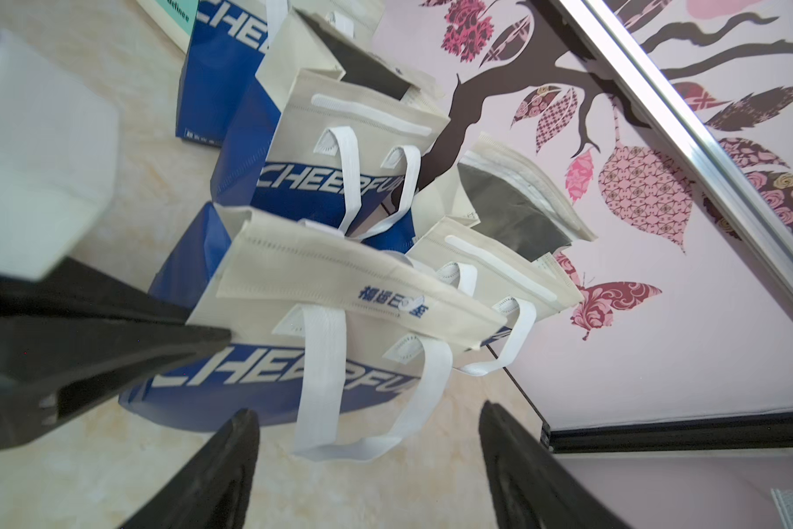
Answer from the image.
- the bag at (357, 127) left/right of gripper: left
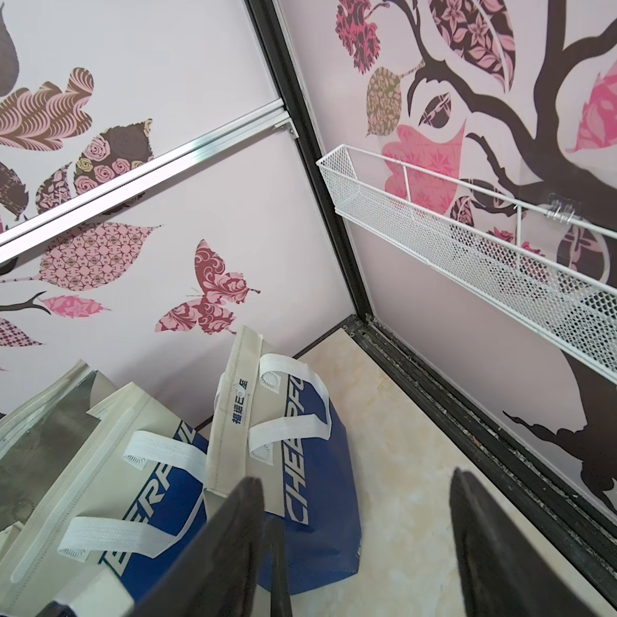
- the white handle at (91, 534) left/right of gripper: left
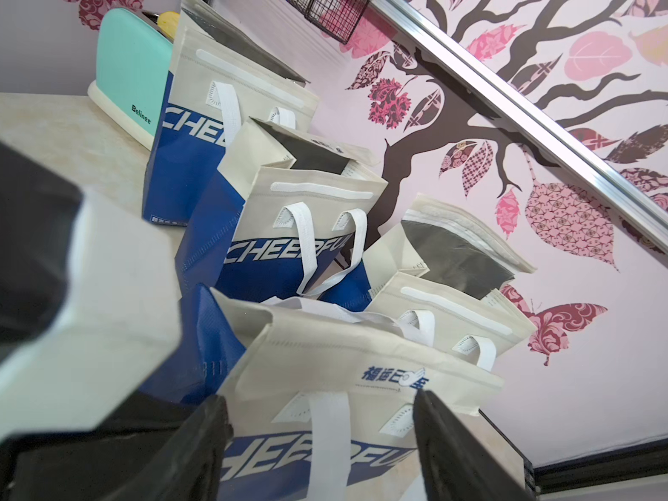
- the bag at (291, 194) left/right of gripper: left
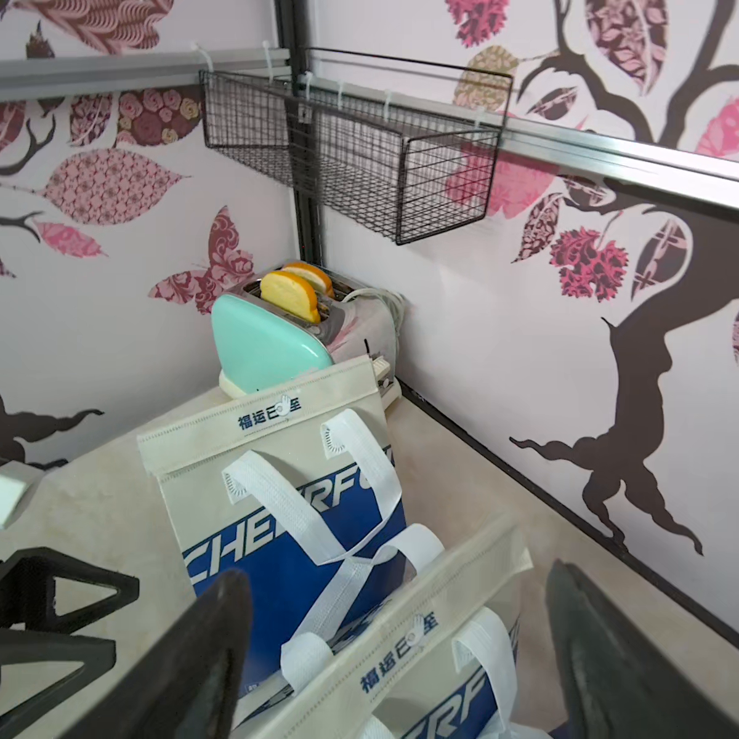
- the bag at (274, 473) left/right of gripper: left
